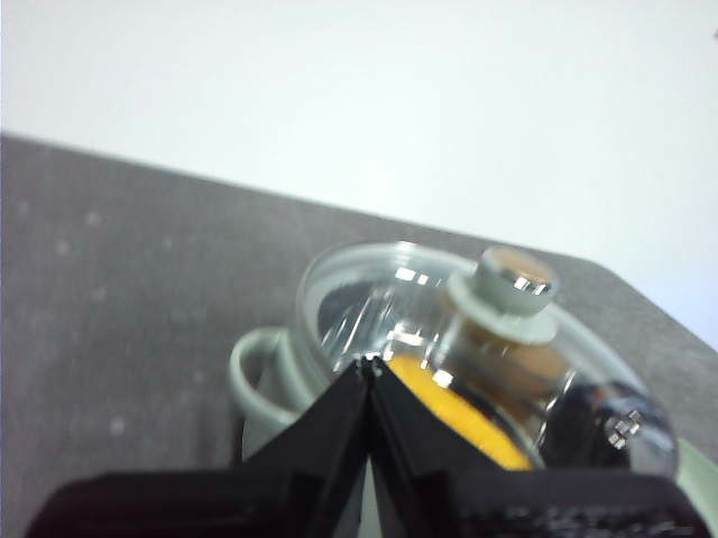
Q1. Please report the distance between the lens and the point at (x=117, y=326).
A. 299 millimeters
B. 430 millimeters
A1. B

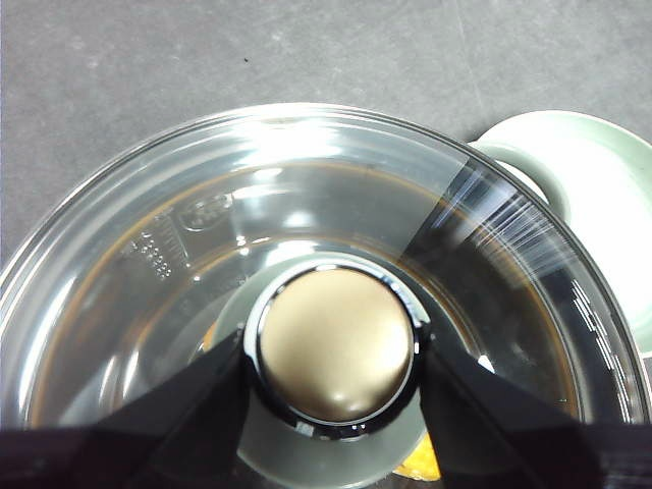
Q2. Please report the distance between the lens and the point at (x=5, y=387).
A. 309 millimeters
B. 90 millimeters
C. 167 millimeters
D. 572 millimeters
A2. C

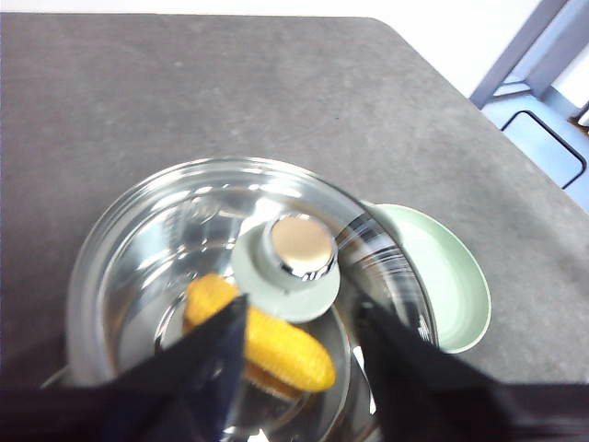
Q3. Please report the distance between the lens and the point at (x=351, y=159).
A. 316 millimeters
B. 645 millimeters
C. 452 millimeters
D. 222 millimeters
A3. B

